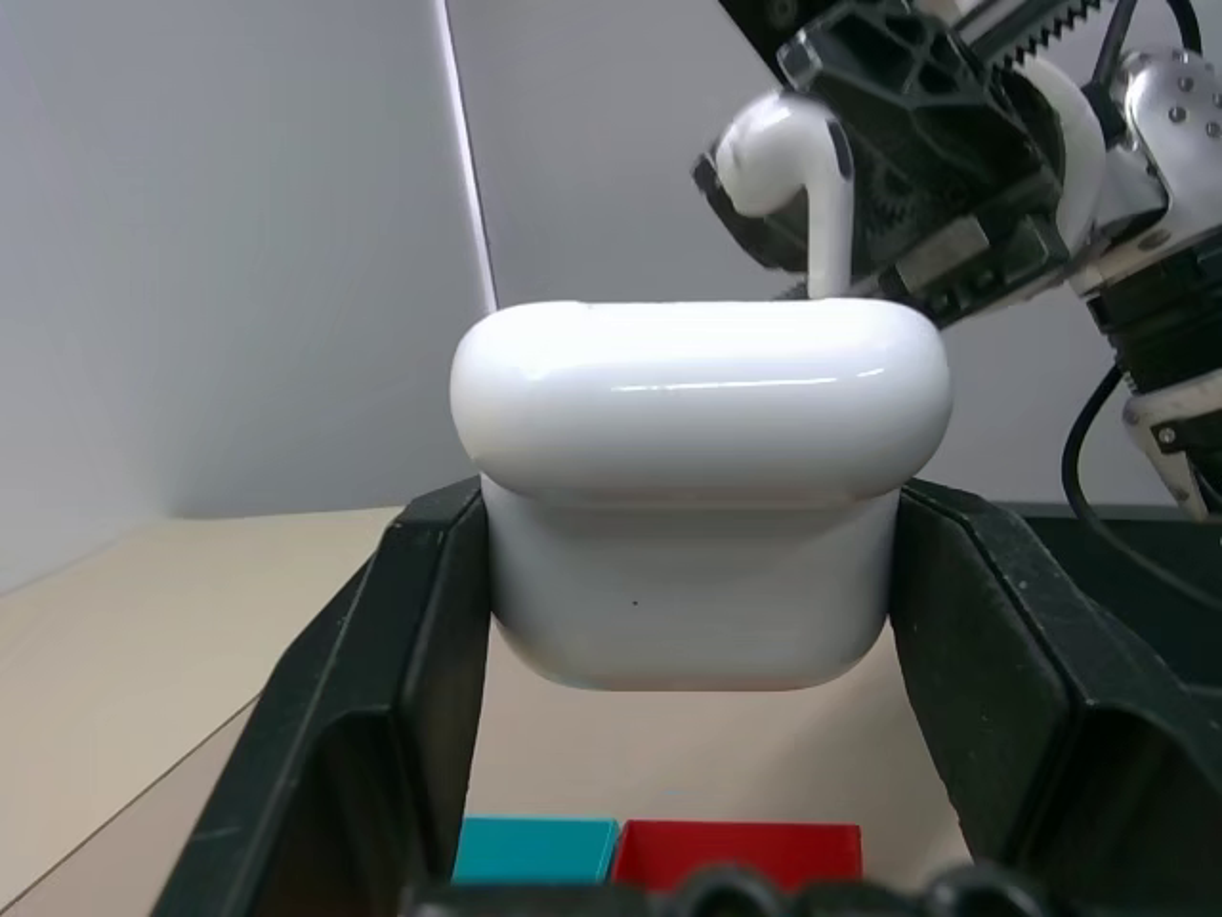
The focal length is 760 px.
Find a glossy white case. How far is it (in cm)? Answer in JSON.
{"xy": [694, 467], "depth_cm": 7.2}
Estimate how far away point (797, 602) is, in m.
0.084
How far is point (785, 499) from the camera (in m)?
0.076
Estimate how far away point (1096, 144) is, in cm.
19.9
